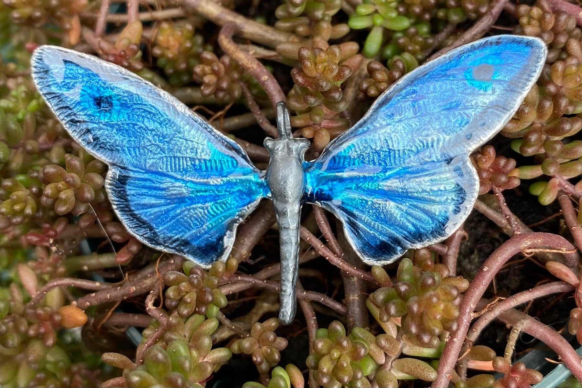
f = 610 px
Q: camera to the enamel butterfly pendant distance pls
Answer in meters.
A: 0.076
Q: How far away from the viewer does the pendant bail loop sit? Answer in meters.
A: 0.077
